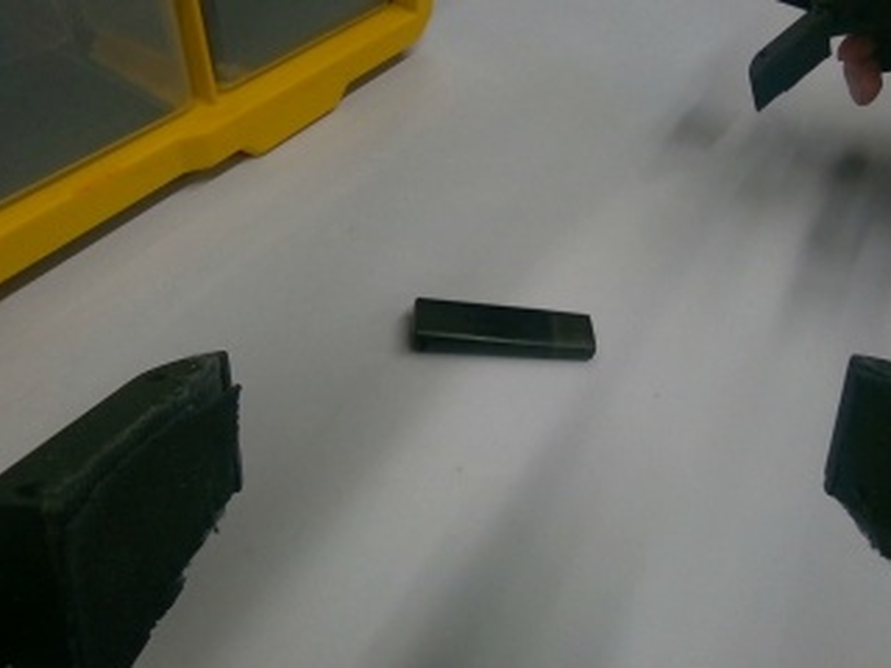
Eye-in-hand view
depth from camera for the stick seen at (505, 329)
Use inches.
8.0 in.
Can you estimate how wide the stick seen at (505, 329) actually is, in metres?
0.017 m.
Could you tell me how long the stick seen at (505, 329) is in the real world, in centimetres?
6.3 cm.
